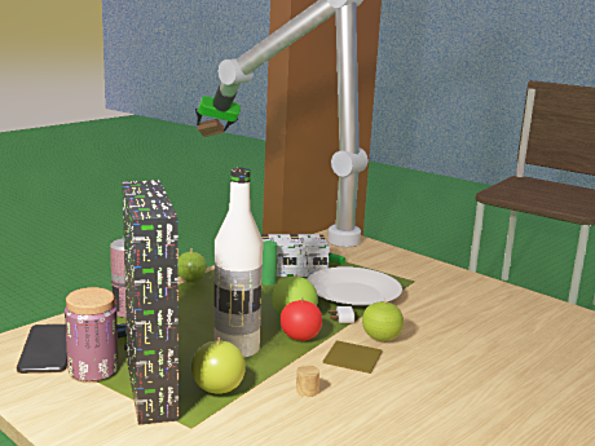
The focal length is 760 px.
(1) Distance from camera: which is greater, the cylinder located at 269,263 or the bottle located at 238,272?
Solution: The cylinder
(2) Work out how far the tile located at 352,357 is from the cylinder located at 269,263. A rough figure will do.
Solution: 0.3 meters
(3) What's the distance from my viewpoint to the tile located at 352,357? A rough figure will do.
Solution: 1.2 meters
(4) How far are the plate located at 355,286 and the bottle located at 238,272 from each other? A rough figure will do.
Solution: 0.4 meters
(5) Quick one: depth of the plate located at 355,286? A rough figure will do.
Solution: 1.5 meters
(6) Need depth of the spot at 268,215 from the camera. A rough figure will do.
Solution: 2.9 meters
